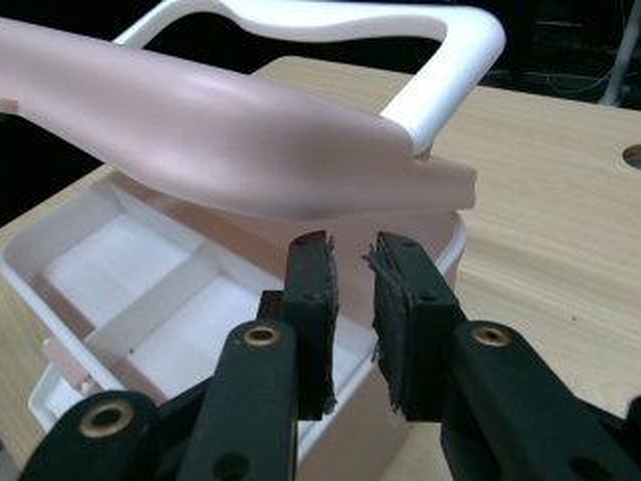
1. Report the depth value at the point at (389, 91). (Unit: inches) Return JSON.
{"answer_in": 22.8}
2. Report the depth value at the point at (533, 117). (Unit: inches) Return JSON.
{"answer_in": 19.0}
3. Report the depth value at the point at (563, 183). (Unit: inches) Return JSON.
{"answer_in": 15.7}
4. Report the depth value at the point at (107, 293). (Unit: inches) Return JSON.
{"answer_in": 9.4}
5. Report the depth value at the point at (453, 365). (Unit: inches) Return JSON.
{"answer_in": 2.8}
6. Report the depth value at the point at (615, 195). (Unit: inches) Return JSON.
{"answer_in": 14.9}
